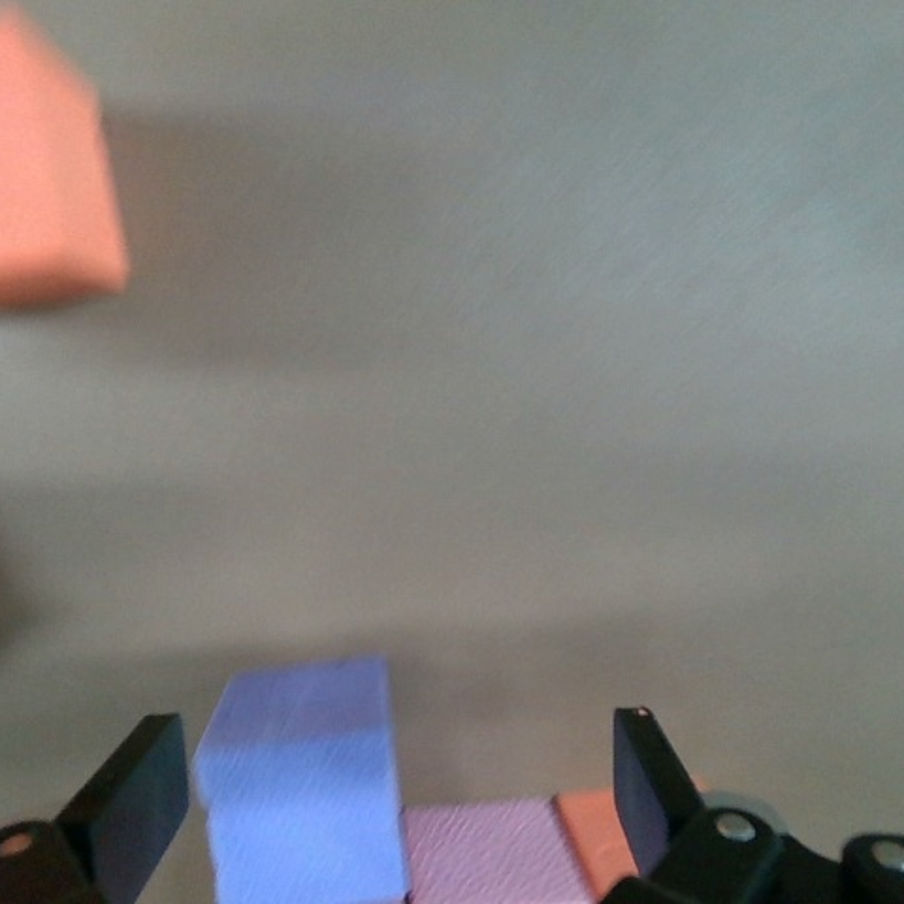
(1) For the fingers to point straight at the pink block at column 484, row 850, how much horizontal and vertical travel is needed in centimetres? No need to be exact.
Solution: Right by 2 centimeters, down by 10 centimeters.
(2) Is the purple block at column 306, row 780 less than 10 centimeters from where the fingers end? Answer yes or no.
Solution: Yes.
(3) Along the approach vector, what's the offset from the TCP to the pink block at column 484, row 850 in centimetres? No need to be exact.
Solution: 9 centimeters.
